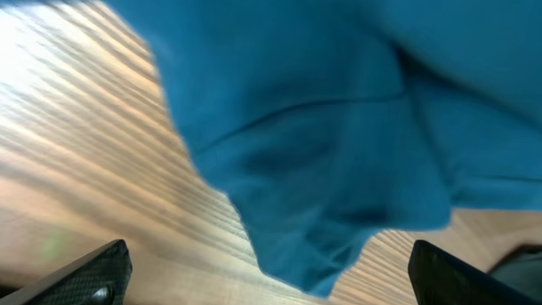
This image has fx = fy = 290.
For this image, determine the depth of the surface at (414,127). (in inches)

Roughly 8.0 inches.

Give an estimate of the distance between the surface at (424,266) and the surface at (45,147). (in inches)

They're about 7.6 inches apart.

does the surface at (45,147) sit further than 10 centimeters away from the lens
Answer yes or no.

yes

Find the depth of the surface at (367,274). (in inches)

That's 12.6 inches.

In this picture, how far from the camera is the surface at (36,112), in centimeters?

Roughly 14.9 centimeters.

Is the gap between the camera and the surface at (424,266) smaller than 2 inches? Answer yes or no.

no

